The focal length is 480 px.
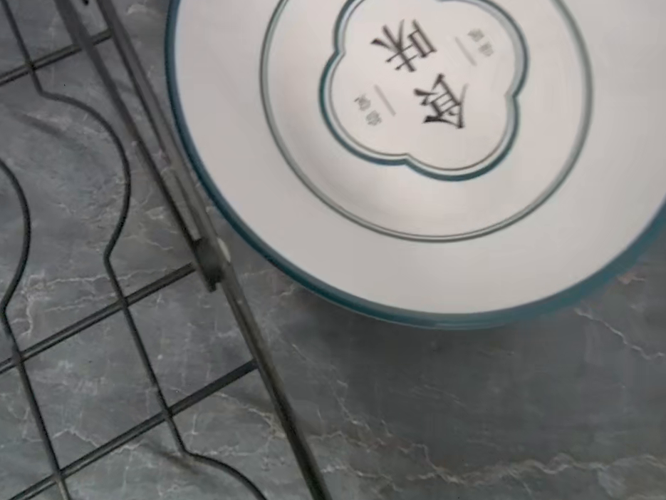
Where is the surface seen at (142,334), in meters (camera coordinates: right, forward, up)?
(-0.070, 0.170, -0.029)

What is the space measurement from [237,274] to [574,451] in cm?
13.5

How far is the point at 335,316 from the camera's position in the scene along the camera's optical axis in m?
0.178

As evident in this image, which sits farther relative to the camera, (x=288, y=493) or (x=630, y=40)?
(x=630, y=40)

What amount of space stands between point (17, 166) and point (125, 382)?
9.0cm

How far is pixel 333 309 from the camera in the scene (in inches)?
7.02

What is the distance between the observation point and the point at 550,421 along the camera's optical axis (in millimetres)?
172

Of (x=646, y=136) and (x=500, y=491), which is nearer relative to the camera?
(x=500, y=491)

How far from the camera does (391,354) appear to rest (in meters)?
0.175

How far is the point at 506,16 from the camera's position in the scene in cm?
20.5

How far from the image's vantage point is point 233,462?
16.3cm

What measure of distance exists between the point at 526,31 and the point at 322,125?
0.093 m

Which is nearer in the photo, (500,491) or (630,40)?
(500,491)

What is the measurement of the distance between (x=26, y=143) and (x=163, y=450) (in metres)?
0.123

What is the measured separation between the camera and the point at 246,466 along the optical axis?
163mm

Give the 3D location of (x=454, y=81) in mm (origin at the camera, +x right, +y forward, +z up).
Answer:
(48, 197, 63)

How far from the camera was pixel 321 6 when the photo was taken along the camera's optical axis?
0.198m

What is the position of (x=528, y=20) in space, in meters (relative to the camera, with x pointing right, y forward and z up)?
(0.081, 0.205, 0.088)

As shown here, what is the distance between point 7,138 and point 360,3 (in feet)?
0.494

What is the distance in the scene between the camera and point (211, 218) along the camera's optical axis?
0.601 ft

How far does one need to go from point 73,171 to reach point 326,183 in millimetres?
99
